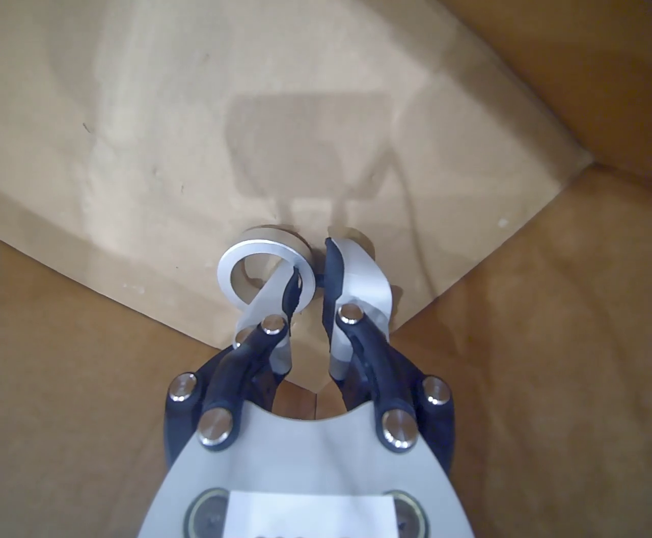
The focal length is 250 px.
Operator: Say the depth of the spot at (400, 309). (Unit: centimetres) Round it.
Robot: around 14 centimetres
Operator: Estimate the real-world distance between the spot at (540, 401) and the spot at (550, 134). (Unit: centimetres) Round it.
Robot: around 10 centimetres
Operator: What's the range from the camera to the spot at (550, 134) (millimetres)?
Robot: around 91 millimetres
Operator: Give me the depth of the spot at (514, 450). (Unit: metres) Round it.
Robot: around 0.07 metres
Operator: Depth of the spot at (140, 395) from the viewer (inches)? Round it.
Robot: around 5 inches
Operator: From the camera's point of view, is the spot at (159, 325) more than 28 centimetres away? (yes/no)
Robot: no
